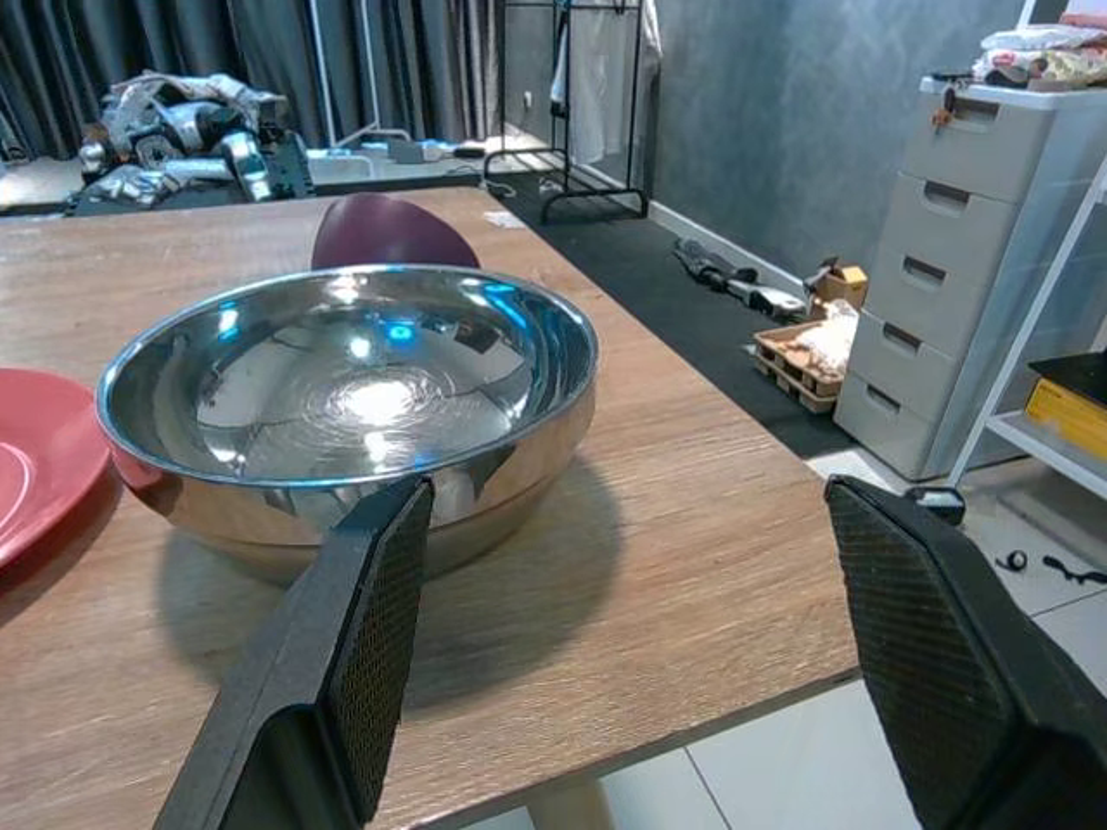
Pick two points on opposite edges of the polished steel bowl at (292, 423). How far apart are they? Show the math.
Actual span: about 14.3 cm
Edge pixels: (107, 432), (593, 410)
Apparent span = sqrt((593 - 107)^2 + (432 - 410)^2) = 486 px
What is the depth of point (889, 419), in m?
1.410
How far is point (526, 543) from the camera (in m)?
0.256
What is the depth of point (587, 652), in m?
0.213
